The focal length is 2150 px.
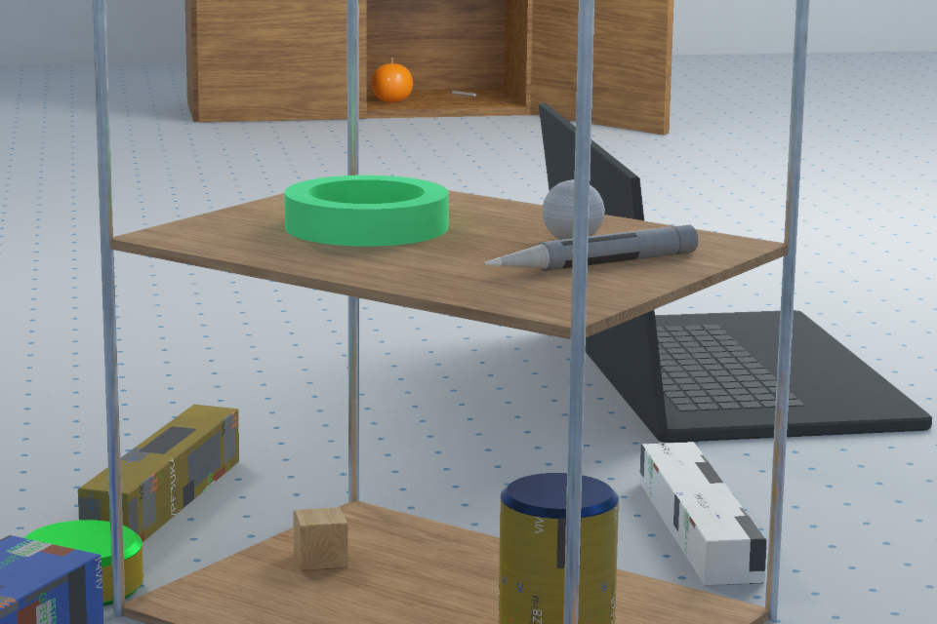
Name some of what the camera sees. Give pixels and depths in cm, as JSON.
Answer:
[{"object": "laptop", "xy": [723, 349], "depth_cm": 202.6}]

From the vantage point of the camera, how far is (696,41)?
395.7 centimetres

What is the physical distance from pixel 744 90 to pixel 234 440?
2017mm

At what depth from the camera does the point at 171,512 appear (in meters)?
1.611

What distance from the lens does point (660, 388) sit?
1.783 meters

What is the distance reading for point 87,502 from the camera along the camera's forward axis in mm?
1543

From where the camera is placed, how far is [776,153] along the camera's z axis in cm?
304.1

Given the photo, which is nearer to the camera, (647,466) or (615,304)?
(615,304)

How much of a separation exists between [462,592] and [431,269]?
27.2 centimetres

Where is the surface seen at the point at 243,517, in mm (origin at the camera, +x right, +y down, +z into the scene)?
(-169, 155, 1618)

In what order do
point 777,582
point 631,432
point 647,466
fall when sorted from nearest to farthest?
point 777,582 → point 647,466 → point 631,432

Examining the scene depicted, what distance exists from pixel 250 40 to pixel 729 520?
1.830m

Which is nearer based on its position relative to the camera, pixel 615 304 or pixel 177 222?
pixel 615 304

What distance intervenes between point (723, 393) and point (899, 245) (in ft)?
2.260

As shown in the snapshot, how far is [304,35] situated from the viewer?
3.210 m

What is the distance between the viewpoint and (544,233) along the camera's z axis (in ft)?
4.586

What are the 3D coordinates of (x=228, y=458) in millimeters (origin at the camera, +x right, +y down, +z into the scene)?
(-191, 117, 1716)

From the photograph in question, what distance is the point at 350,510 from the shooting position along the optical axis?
1.616m
